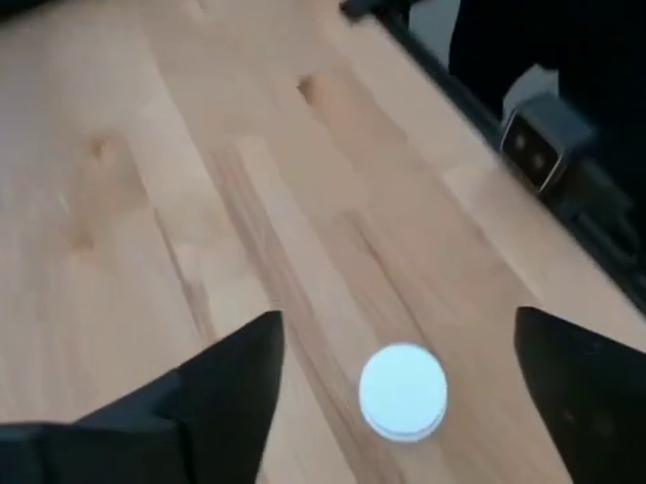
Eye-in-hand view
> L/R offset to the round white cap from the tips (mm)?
right by 9mm
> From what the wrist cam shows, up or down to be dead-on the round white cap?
down
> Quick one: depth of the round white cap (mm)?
approx. 176mm
